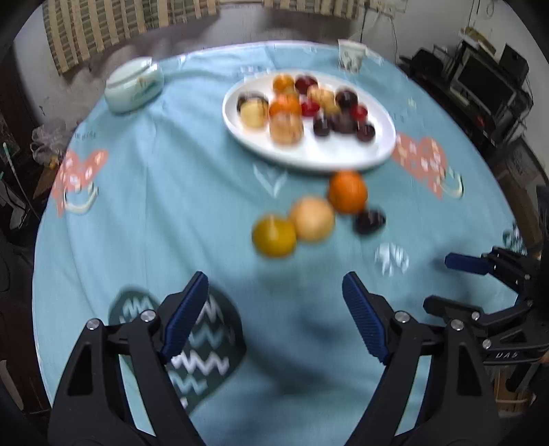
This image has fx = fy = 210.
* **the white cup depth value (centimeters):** 36
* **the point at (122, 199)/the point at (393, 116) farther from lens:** point at (393, 116)
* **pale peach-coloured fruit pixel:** (312, 218)
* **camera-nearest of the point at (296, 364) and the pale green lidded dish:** point at (296, 364)
